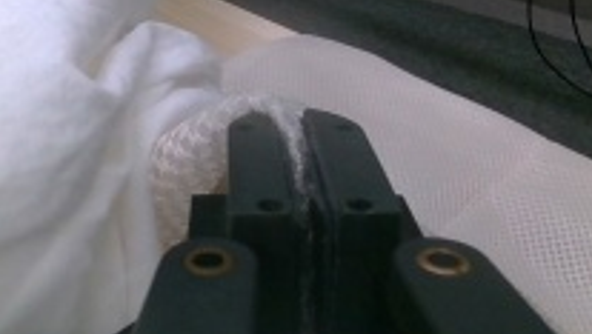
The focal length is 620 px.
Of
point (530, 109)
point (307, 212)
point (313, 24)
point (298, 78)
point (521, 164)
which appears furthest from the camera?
point (313, 24)

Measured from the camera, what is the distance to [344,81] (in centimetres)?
43.9

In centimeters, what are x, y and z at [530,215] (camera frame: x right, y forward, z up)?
(11.8, 33.1, -2.4)

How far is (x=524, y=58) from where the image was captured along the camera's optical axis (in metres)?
1.41

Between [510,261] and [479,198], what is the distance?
39mm

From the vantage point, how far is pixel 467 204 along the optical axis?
337 mm

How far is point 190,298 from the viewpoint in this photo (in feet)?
0.21

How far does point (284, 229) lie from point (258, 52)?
15.41 inches

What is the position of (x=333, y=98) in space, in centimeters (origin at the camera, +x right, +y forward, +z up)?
(2.5, 42.5, 4.7)

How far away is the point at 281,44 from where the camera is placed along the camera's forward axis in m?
0.47

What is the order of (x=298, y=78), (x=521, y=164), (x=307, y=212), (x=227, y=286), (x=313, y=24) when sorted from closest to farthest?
(x=227, y=286) → (x=307, y=212) → (x=521, y=164) → (x=298, y=78) → (x=313, y=24)

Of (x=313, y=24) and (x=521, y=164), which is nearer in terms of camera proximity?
(x=521, y=164)

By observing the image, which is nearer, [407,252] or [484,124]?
[407,252]

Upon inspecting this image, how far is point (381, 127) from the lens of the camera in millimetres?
376

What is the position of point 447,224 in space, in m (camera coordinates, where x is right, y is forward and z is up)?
(0.077, 0.330, -0.029)

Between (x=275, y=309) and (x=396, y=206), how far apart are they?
0.067 ft

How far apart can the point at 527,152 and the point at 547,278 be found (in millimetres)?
113

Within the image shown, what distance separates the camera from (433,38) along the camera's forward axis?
1.47 meters

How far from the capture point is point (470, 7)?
1.54m

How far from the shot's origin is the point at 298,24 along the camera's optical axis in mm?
1516

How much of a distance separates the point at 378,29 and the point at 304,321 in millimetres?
1463

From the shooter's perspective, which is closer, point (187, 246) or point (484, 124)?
point (187, 246)

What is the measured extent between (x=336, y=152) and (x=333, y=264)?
0.067ft
